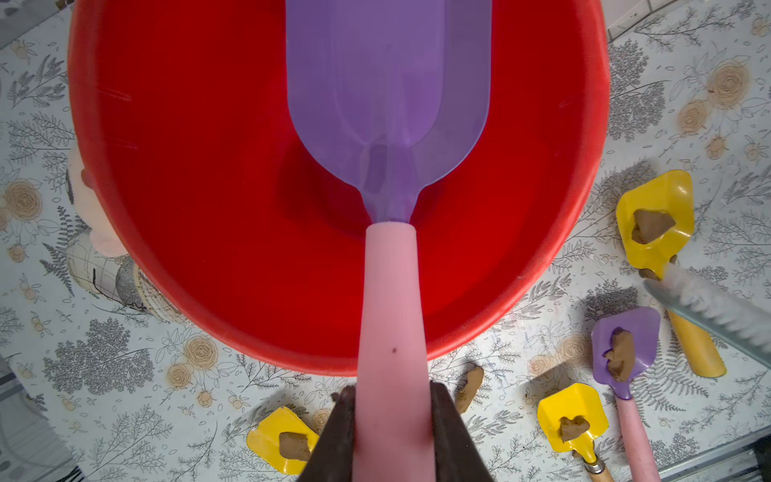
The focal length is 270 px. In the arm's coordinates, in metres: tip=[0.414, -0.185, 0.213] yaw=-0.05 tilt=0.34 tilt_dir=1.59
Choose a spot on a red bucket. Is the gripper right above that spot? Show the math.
Red bucket: pixel (187, 187)
Spot straight below the gripper: (390, 395)
Error right in the picture: about -0.106 m
Error up in the picture: about 0.071 m
Picture right, in the arm's axes = (cos(yaw), sin(yaw)) = (cos(-0.05), sin(-0.05)) = (0.999, -0.050)
Picture up, in the arm's axes = (-sin(yaw), cos(yaw)) = (0.050, 0.999)
Move = error right * picture right + error up * picture up = -0.106 * (0.999, -0.050) + 0.071 * (0.050, 0.999) = (-0.102, 0.076) m
Goal = tip + move = (0.414, -0.185) + (-0.102, 0.076) = (0.312, -0.109) m
Length of the move = sqrt((-0.102)^2 + 0.076^2) = 0.127 m
Lined up (within 0.02 m)? 0.127 >= 0.02, so no
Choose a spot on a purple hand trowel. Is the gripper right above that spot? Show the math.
Purple hand trowel: pixel (388, 96)
Spot straight below the gripper: (390, 395)
Error right in the picture: about -0.001 m
Error up in the picture: about 0.100 m
Picture right, in the arm's axes = (cos(yaw), sin(yaw)) = (cos(-0.05), sin(-0.05)) = (0.999, -0.050)
Picture up, in the arm's axes = (-sin(yaw), cos(yaw)) = (0.050, 0.999)
Move = error right * picture right + error up * picture up = -0.001 * (0.999, -0.050) + 0.100 * (0.050, 0.999) = (0.004, 0.100) m
Goal = tip + move = (0.414, -0.185) + (0.004, 0.100) = (0.418, -0.085) m
Length of the move = sqrt(0.004^2 + 0.100^2) = 0.100 m
Lined up (within 0.02 m)? 0.100 >= 0.02, so no
